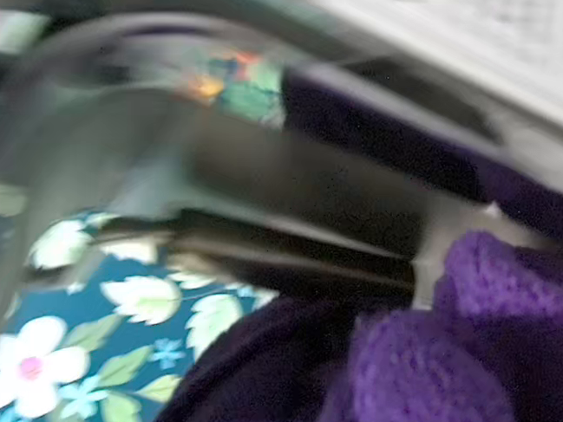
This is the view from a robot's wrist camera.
The distance separating the surface at (x=468, y=123) and the surface at (x=136, y=309) is roughly 0.609m.
A straight line from the surface at (x=152, y=24) to the surface at (x=421, y=20) would be 0.035m long.
As the crow flies, the surface at (x=186, y=328) to the surface at (x=8, y=403) is 0.167m.
Depth-wise, of the surface at (x=8, y=403) and the surface at (x=476, y=134), the nearer is the surface at (x=476, y=134).
